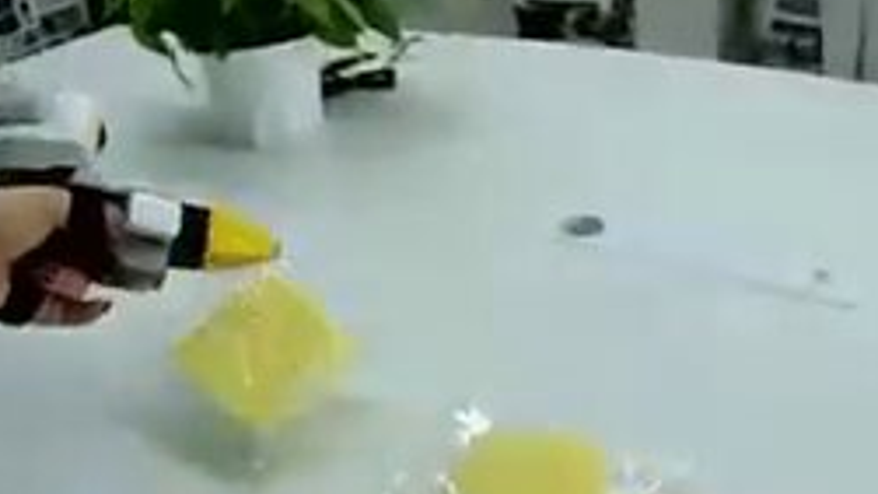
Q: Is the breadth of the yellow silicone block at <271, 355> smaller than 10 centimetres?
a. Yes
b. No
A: a. Yes
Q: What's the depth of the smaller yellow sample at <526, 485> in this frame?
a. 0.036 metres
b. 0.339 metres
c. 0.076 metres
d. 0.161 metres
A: b. 0.339 metres
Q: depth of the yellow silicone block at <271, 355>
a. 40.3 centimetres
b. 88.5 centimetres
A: a. 40.3 centimetres
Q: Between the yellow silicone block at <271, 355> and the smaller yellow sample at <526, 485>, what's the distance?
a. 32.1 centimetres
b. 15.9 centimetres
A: b. 15.9 centimetres
